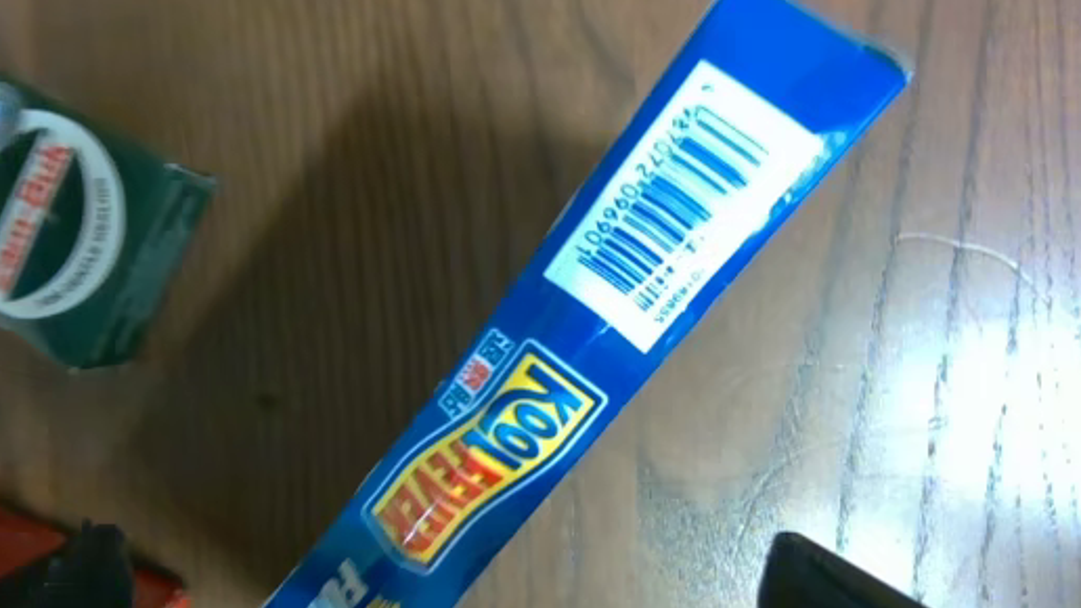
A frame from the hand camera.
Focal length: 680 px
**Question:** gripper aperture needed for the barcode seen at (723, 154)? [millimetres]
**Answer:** About 18mm across.

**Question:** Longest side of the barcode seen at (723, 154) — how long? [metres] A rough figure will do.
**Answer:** 0.03m.

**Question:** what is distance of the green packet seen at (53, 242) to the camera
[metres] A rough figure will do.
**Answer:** The camera is 0.18m from the green packet seen at (53, 242).

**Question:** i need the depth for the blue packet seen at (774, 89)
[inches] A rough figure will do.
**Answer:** 3in from the camera.

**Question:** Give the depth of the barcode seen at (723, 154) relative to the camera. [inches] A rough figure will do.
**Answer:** I'd say 3in.

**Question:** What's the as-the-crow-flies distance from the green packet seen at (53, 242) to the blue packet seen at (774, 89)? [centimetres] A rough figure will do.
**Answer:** I'd say 18cm.

